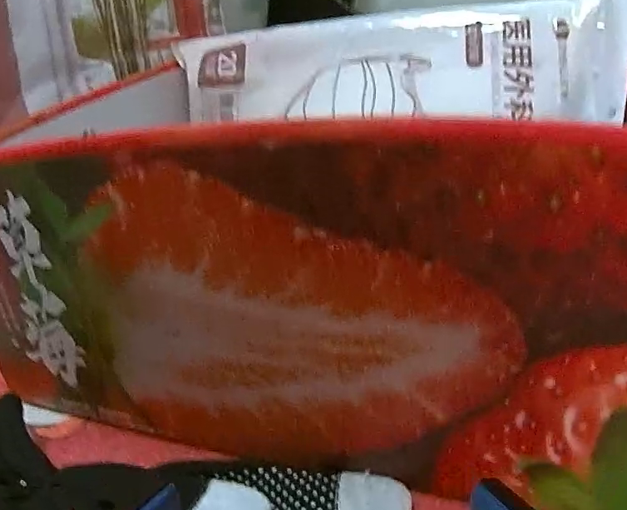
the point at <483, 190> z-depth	14.3 cm.
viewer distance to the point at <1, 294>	24.3 cm.
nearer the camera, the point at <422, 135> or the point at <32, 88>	The point at <422, 135>.
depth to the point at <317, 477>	20.3 cm.
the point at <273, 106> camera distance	35.2 cm.
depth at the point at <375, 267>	16.4 cm.
